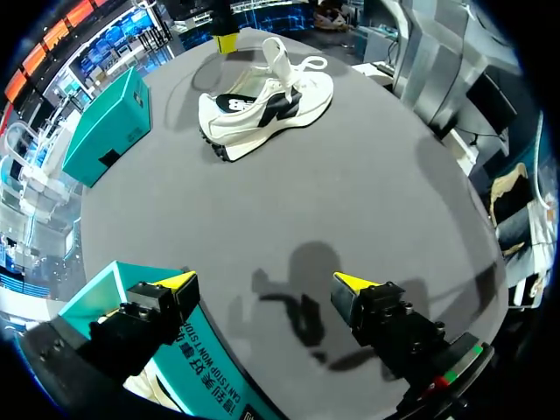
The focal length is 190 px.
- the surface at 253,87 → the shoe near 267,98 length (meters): 0.07
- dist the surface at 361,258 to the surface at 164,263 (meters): 0.32
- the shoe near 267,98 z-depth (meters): 0.25
